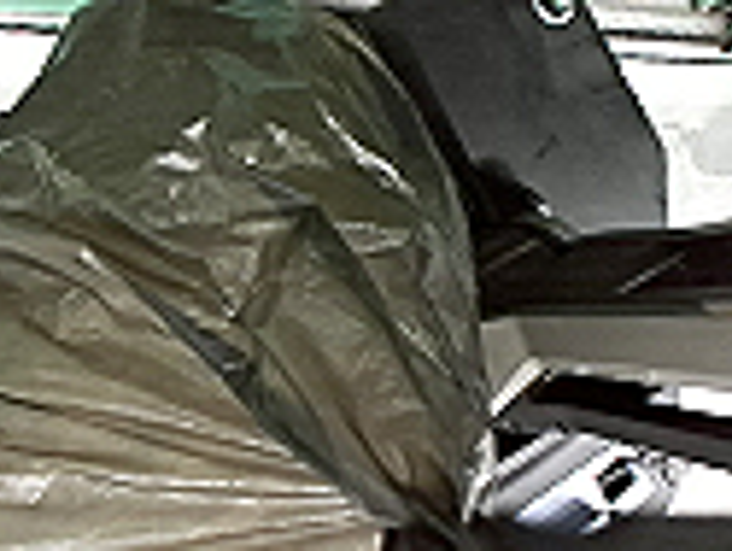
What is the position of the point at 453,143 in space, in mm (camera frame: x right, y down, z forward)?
(83, -126, 514)

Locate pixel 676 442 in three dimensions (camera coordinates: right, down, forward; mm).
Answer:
(130, 70, 233)

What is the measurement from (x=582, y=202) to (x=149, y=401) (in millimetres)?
505

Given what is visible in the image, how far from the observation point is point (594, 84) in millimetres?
581

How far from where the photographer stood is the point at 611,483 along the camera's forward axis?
491mm

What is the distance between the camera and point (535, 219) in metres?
0.441

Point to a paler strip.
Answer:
[658,342]

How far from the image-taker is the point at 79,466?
0.129 m

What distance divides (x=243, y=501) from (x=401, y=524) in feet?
0.131

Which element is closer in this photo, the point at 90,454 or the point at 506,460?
the point at 90,454

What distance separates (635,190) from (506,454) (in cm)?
31.7

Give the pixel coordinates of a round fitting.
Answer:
[553, 14]

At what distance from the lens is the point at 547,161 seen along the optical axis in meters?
0.541

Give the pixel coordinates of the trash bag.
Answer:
(202, 296)

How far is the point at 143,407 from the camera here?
13.1 cm

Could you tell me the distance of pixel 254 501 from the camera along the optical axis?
133mm

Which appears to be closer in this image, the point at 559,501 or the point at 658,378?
the point at 658,378

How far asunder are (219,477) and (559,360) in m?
0.178

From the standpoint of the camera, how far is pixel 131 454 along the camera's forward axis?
0.130 meters

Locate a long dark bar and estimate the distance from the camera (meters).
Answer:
(670, 266), 0.283 meters

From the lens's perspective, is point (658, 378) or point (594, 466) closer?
point (658, 378)
